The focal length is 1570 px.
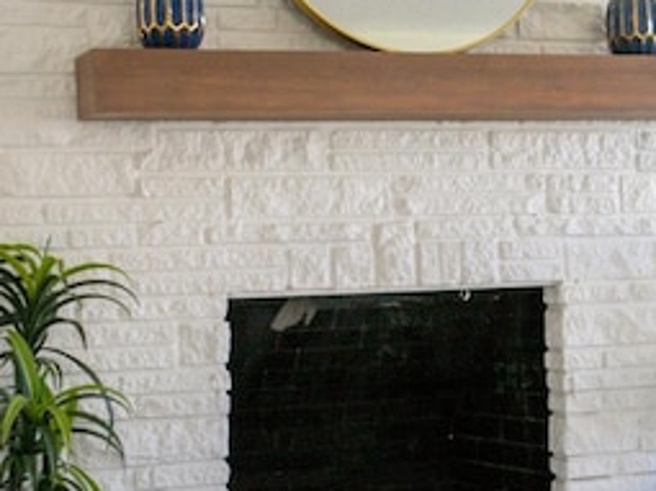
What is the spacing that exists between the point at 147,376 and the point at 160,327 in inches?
4.4

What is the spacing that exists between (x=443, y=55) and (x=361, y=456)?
1.14 meters

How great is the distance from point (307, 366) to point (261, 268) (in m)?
0.45

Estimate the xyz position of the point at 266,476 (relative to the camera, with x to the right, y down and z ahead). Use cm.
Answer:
(-16, 59, 396)

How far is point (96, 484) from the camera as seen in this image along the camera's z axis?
10.6 feet

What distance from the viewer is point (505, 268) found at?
3786 mm

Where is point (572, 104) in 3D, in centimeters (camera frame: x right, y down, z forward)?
(57, -33, 362)

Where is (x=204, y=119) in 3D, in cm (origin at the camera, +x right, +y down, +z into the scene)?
(-27, -27, 343)

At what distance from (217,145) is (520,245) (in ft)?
2.61

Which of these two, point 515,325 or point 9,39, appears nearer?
point 9,39

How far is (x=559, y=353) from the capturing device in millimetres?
3865

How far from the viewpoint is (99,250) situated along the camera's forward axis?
3442 millimetres

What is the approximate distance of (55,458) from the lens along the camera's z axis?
316 cm

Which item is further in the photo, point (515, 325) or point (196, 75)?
point (515, 325)

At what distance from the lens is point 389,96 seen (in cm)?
347

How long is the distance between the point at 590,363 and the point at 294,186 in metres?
0.89

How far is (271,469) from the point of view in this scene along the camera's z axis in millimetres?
3960

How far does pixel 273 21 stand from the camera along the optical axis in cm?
360

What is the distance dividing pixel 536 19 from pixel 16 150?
1.30m

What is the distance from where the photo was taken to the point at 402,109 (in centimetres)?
348
